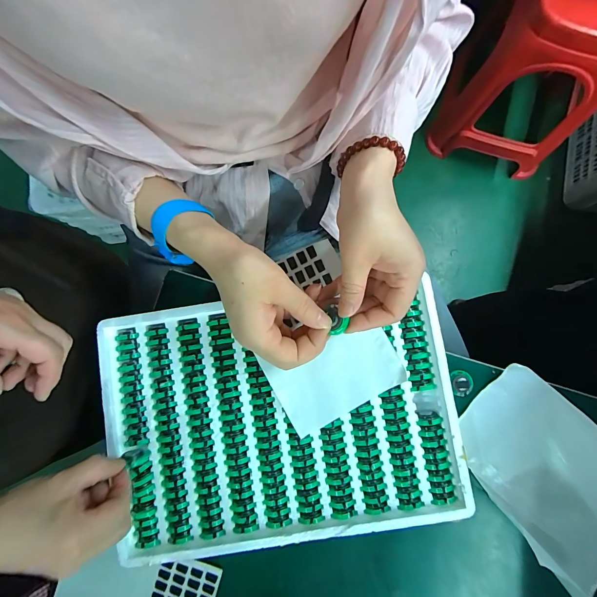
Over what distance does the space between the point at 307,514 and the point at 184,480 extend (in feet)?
0.43

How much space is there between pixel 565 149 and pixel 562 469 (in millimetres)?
1321

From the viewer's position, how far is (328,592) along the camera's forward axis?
35.1cm

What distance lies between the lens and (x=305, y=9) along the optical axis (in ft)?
0.59

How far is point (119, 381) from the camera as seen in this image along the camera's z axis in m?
0.35

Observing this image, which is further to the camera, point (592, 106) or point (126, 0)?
point (592, 106)

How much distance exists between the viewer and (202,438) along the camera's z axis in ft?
1.12

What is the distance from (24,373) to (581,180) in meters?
1.53

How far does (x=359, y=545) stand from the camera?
0.36 meters

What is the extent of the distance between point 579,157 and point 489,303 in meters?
0.61

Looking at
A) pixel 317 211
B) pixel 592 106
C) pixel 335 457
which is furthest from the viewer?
pixel 592 106

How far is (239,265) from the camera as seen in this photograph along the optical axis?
0.832 ft

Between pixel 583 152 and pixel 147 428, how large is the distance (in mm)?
1513

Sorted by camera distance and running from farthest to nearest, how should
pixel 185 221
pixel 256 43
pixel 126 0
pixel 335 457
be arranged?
pixel 335 457, pixel 185 221, pixel 256 43, pixel 126 0

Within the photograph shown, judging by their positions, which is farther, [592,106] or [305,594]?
[592,106]

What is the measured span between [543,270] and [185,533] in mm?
1404

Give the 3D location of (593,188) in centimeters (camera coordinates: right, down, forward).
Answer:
(95.6, -35.8, 104.9)

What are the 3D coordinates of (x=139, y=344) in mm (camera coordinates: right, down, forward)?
(-173, 50, 353)

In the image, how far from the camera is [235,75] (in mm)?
215

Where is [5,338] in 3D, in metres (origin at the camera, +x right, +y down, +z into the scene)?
(-0.212, 0.029, 0.234)

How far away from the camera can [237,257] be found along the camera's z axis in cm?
25.6

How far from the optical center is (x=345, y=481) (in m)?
0.33

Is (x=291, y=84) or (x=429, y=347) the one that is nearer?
(x=291, y=84)
